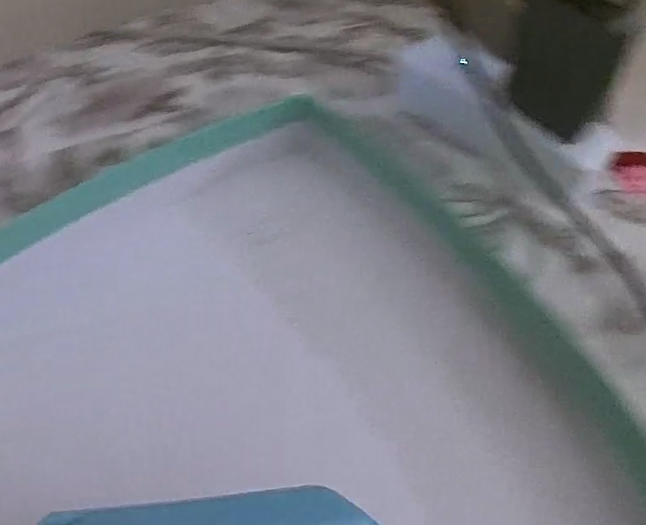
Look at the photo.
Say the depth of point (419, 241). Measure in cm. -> Maybe 20.4 cm.
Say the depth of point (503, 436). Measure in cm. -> Maybe 15.9 cm.
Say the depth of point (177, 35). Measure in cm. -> Maybe 33.9 cm.
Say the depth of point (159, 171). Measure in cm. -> Maybe 20.7 cm.
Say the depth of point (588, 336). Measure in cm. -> Maybe 19.0 cm.
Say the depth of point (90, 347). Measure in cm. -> Maybe 17.2 cm.
